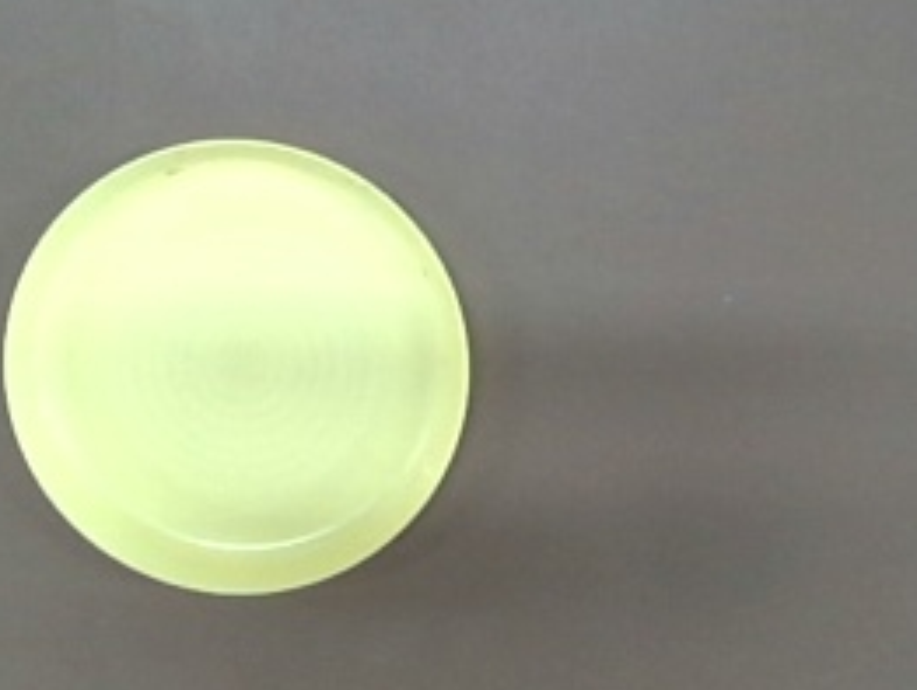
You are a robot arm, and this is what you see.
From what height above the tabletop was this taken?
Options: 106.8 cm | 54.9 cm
54.9 cm
